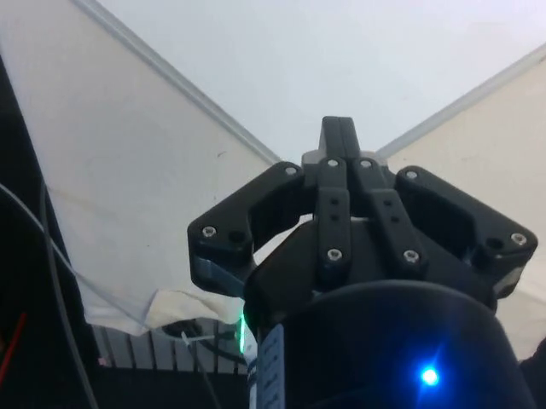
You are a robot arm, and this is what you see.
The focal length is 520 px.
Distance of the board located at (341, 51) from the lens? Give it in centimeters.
52.2 centimeters

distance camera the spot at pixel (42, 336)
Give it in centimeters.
105.3 centimeters

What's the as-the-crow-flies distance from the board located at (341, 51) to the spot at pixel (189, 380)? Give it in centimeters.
74.4 centimeters

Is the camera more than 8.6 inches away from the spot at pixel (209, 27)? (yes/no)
Yes

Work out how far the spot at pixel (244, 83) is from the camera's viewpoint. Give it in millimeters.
544 millimeters

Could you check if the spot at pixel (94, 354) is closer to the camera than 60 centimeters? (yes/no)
No

